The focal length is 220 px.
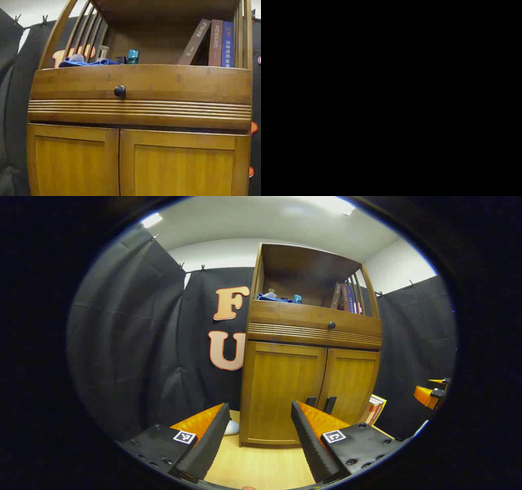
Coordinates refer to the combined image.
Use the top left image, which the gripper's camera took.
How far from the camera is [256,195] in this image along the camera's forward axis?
759mm

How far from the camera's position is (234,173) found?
1.194 ft

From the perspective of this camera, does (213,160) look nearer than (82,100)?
Yes

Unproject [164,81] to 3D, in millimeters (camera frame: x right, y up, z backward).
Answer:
(73, 40, -457)

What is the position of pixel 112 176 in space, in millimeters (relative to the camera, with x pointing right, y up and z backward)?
(-49, -187, -438)

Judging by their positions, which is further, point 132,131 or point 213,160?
point 132,131

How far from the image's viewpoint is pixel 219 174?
1.229 feet

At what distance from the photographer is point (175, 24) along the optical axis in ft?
3.068

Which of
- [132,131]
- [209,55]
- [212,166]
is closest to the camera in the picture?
[212,166]

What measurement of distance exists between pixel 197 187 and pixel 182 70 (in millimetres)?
293

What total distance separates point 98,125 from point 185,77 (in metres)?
0.227

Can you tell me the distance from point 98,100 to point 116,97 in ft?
0.142

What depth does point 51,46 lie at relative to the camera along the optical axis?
2.027 feet

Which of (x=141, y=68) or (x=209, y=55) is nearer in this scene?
(x=141, y=68)

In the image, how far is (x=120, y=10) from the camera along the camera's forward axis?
2.925 feet

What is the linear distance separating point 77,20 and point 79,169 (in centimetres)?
60.2

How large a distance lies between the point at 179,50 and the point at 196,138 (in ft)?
1.963

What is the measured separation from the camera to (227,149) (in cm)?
37.9

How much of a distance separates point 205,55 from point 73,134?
0.529m

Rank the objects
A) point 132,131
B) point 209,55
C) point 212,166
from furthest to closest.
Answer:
point 209,55 > point 132,131 > point 212,166

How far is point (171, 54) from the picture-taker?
35.43 inches

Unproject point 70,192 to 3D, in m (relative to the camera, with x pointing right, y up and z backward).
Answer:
(-0.168, -0.241, -0.456)

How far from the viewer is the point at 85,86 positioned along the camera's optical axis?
0.501m
